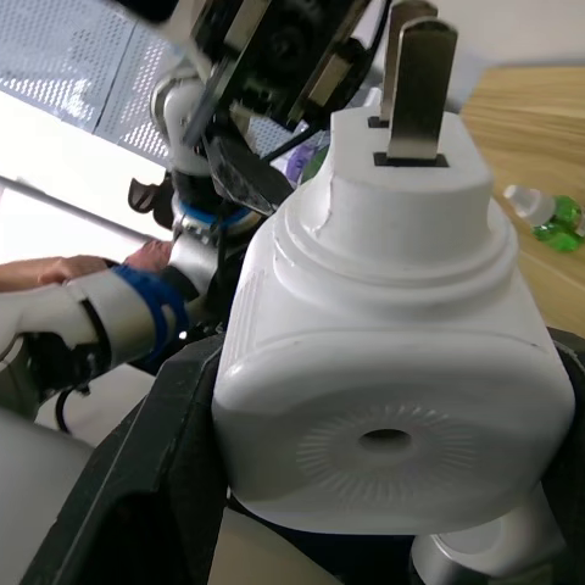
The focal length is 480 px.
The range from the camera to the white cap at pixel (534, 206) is 0.419 metres.
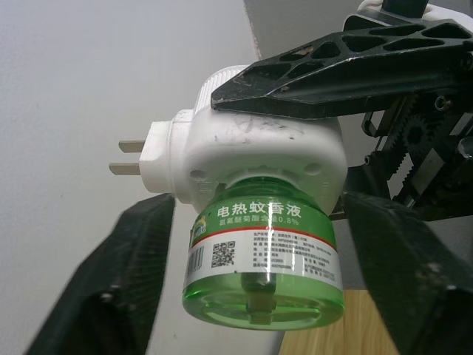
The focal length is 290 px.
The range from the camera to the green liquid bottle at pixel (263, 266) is 0.070 metres.
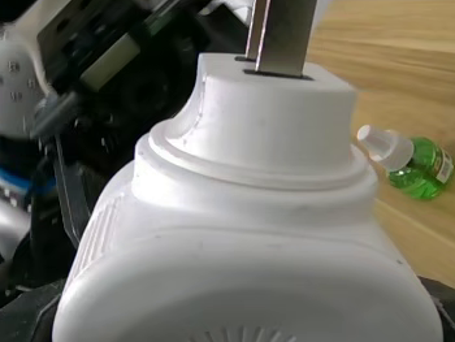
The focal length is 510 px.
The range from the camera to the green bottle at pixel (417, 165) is 0.419 metres.
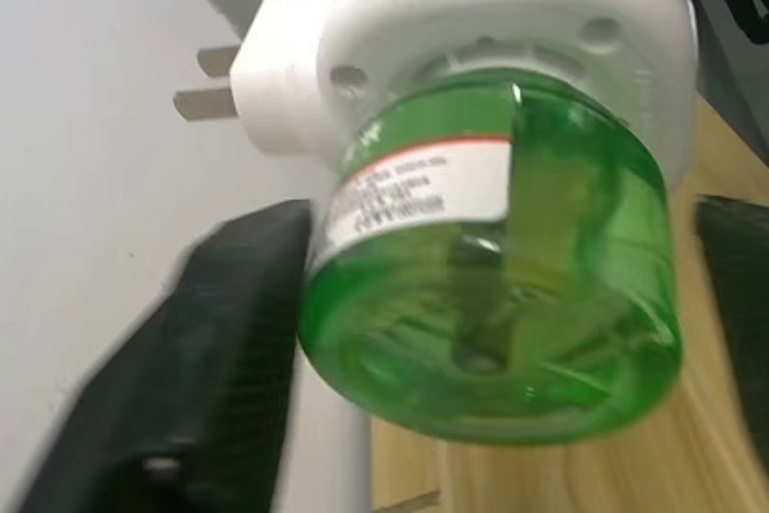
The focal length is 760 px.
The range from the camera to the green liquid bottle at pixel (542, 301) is 0.082 metres.
